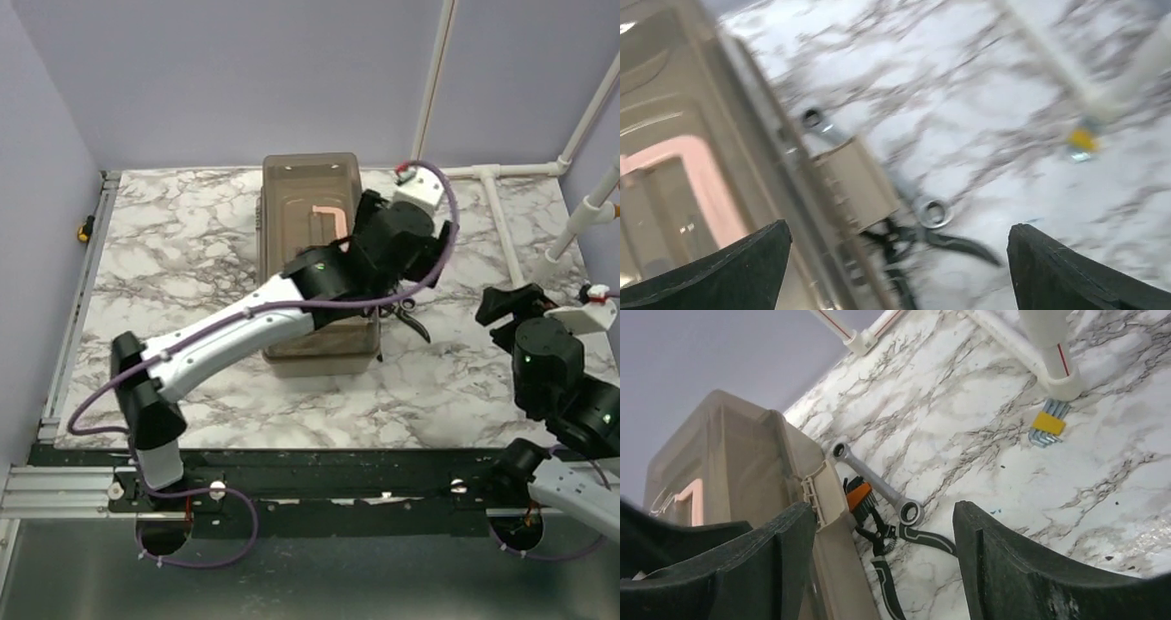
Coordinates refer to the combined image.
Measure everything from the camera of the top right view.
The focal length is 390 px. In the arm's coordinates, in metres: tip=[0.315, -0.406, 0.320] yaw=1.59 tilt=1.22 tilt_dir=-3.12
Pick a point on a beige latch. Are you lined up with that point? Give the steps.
Beige latch: pixel (857, 185)
Spot straight below the gripper: (917, 293)
Offset right in the picture ≈ -0.056 m
Offset up in the picture ≈ 0.095 m
Picture right, in the arm's axes = (cos(yaw), sin(yaw)) = (cos(1.59), sin(1.59)) = (-0.019, 1.000)
Picture up, in the arm's axes = (-sin(yaw), cos(yaw)) = (-1.000, -0.019)
Move = offset right × picture right + offset up × picture up = -0.056 × (-0.019, 1.000) + 0.095 × (-1.000, -0.019) = (-0.094, -0.058) m
Goal = tip + move = (0.315, -0.406) + (-0.094, -0.058) = (0.221, -0.464) m
Distance to move = √((-0.094)² + (-0.058)²) = 0.110 m
Lined up (within 0.02 m)? 0.110 ≥ 0.02, so no
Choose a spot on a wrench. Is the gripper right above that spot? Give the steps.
Wrench: pixel (930, 208)
Spot straight below the gripper: (917, 293)
Offset right in the picture ≈ 0.016 m
Offset up in the picture ≈ 0.098 m
Picture right, in the arm's axes = (cos(yaw), sin(yaw)) = (cos(1.59), sin(1.59)) = (-0.019, 1.000)
Picture up, in the arm's axes = (-sin(yaw), cos(yaw)) = (-1.000, -0.019)
Move = offset right × picture right + offset up × picture up = 0.016 × (-0.019, 1.000) + 0.098 × (-1.000, -0.019) = (-0.098, 0.014) m
Goal = tip + move = (0.315, -0.406) + (-0.098, 0.014) = (0.217, -0.392) m
Distance to move = √((-0.098)² + 0.014²) = 0.099 m
Lined up (within 0.02 m)? 0.099 ≥ 0.02, so no
